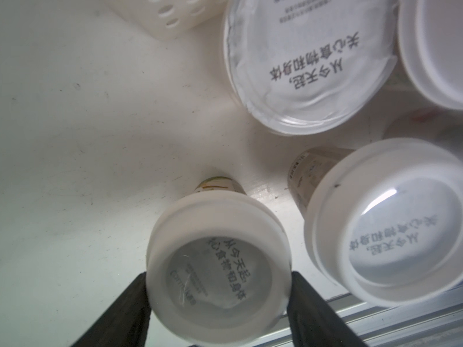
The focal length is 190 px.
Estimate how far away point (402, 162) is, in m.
0.074
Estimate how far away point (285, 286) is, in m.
0.084
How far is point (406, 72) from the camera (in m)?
0.079
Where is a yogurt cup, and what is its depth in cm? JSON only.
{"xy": [398, 214], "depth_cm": 8.8}
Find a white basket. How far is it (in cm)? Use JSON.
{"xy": [167, 17], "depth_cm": 9.6}
